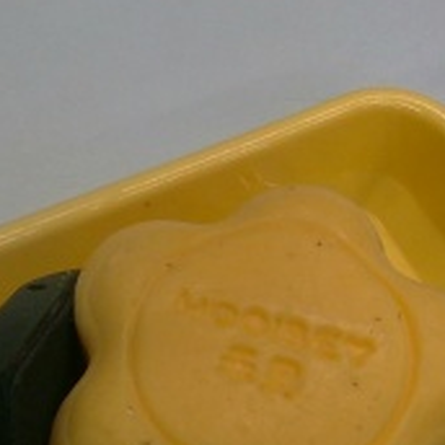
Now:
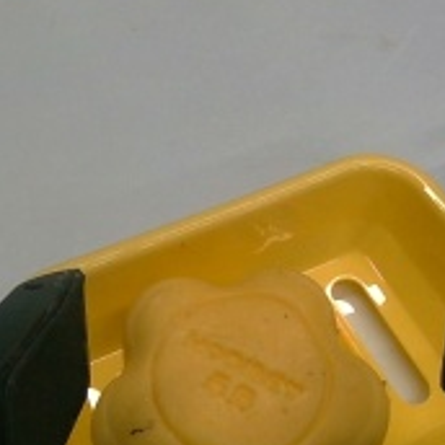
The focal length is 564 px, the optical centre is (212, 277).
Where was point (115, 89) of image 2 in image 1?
[74, 12]
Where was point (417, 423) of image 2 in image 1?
hidden
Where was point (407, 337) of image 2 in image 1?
hidden
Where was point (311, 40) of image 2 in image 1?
out of view
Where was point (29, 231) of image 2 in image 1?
out of view
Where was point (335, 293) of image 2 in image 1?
hidden
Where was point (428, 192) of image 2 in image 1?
out of view
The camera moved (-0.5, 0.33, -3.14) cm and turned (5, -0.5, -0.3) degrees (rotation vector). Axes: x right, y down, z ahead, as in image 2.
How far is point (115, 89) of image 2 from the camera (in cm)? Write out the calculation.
Same point in image 1: (74, 12)
Lens distortion: small
With the camera's turn undone = (74, 12) rotated by (-5, 0.5, 0.3) degrees = (85, 70)
Disparity in x = 85 - 115 = -30 px
Pixels from centre = 85 - 212 = -127 px
Depth = (focal length * move right - pixels from centre * move ahead) / disparity = (564 * (-0.5) - (-127) * (-3.14)) / (-30) = (-282 - 398.78) / (-30) = -680.78 / (-30) = 22.7 cm
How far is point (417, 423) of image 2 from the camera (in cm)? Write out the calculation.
Same point in image 1: hidden, so can't triangulate
Estimated depth: about 15.3 cm
